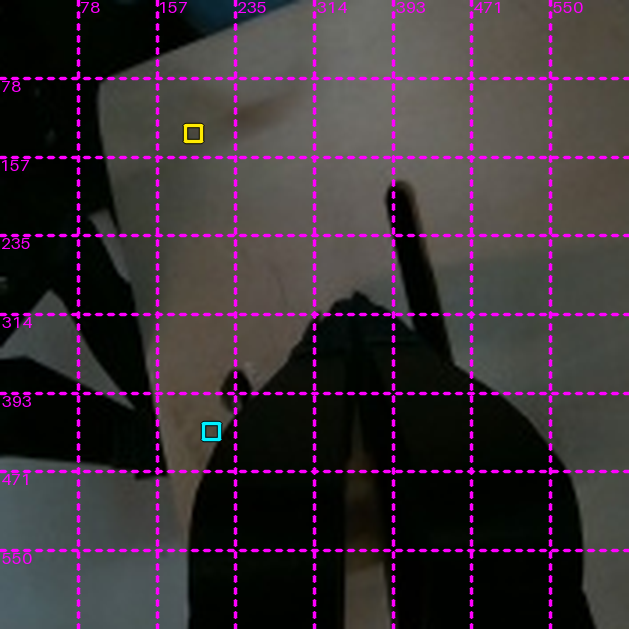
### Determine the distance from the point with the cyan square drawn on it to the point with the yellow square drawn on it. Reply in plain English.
Roughly 56 millimeters in a straight line.

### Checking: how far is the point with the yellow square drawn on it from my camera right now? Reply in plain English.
Maybe 138 millimeters.

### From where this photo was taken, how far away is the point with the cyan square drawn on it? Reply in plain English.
Its depth is about 140 millimeters.

